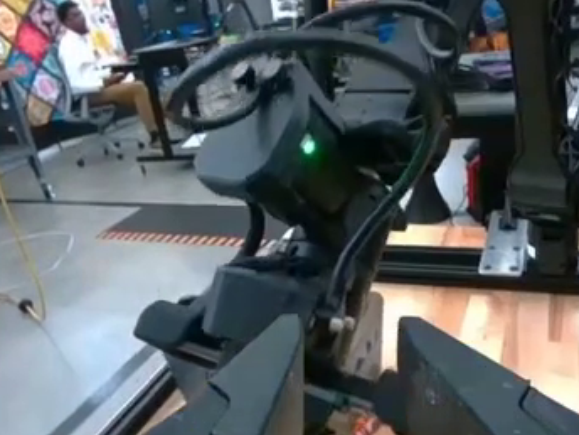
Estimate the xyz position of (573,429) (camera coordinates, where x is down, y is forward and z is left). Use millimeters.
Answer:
(25, 62, -33)

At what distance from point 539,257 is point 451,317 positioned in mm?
128

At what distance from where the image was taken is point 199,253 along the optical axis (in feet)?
9.80

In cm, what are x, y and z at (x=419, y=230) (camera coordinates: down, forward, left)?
(2.0, 83.2, -20.0)

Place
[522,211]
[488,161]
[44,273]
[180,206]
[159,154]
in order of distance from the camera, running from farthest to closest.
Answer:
[159,154], [180,206], [44,273], [488,161], [522,211]

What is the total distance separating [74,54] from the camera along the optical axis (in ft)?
16.70

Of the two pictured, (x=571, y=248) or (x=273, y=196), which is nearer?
(x=273, y=196)

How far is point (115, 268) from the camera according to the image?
2.98 metres

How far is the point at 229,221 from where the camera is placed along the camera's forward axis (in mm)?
3334

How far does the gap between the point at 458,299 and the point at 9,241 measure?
3.59 metres

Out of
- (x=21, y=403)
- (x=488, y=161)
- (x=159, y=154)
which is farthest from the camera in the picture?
(x=159, y=154)

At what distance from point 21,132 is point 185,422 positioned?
4960 millimetres

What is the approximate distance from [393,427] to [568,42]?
41.8 cm

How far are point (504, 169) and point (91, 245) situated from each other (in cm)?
289.2

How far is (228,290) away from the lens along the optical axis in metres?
0.27

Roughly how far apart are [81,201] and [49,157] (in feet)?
5.54

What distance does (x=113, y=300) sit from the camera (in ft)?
8.67

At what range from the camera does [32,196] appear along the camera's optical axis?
4.51 m

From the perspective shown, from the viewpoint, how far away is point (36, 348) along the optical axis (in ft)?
7.68

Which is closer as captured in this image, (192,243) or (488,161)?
(488,161)

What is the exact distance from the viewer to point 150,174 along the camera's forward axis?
4500 millimetres

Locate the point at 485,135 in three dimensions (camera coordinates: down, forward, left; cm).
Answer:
(-13.7, 92.0, -33.2)

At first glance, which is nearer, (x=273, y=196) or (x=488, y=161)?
(x=273, y=196)
